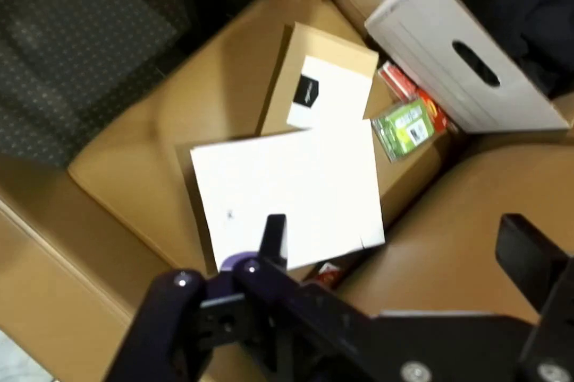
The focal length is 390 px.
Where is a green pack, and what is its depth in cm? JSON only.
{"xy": [405, 127], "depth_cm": 74.2}
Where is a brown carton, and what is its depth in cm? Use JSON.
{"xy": [320, 48], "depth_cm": 68.8}
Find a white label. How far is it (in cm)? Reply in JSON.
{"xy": [336, 93], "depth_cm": 69.4}
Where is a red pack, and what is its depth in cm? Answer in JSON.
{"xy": [397, 79], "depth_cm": 76.1}
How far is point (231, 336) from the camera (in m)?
0.116
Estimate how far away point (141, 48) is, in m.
1.091
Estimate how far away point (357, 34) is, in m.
0.780
